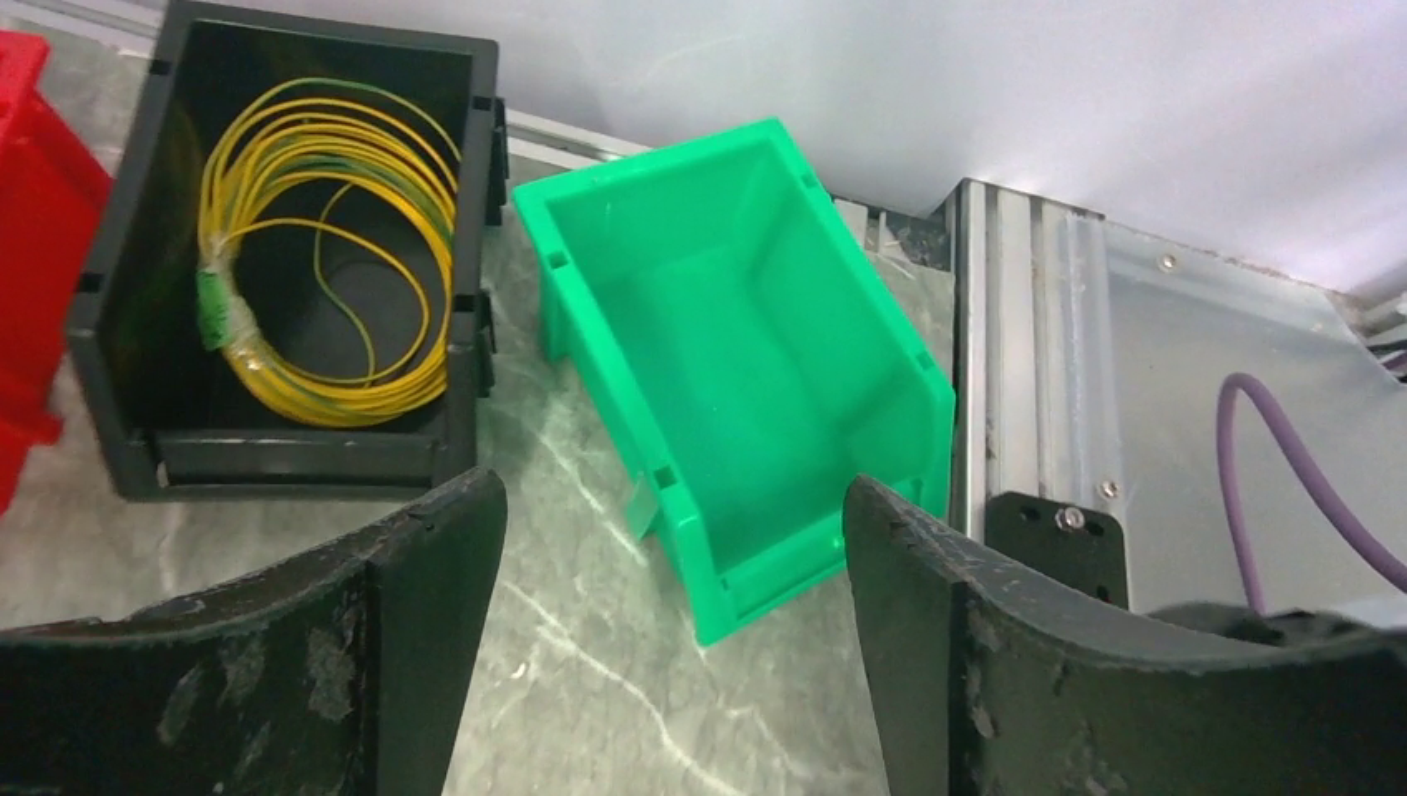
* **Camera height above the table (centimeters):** 30.4
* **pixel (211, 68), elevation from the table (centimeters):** 6.5
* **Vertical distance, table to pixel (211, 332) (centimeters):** 3.7
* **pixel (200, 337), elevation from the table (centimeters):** 2.6
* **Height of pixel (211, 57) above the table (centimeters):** 6.8
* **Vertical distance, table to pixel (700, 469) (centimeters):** 0.0
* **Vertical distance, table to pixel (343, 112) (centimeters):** 4.2
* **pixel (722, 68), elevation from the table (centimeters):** 2.9
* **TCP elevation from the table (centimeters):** 16.1
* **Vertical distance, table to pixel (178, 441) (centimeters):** 4.3
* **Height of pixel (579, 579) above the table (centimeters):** 0.0
